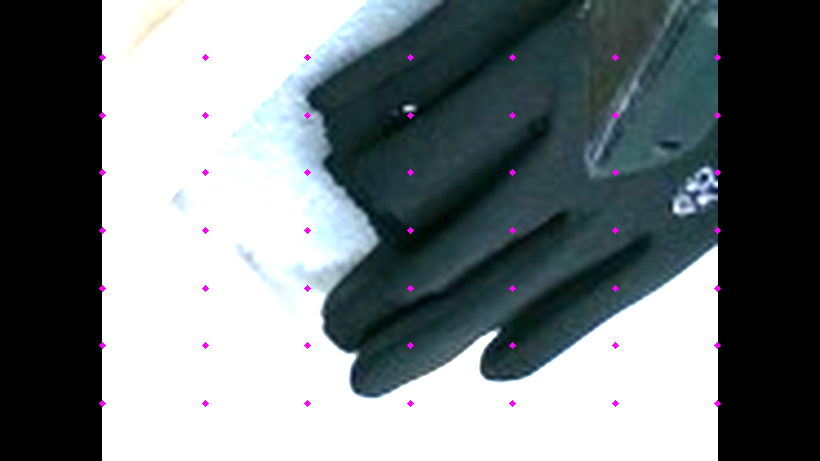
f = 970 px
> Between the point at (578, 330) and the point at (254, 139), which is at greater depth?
The point at (578, 330)
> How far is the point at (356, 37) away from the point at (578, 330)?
Around 98 mm
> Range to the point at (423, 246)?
Around 220 mm
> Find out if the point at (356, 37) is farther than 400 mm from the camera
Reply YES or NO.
NO
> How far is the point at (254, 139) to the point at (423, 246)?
Around 45 mm
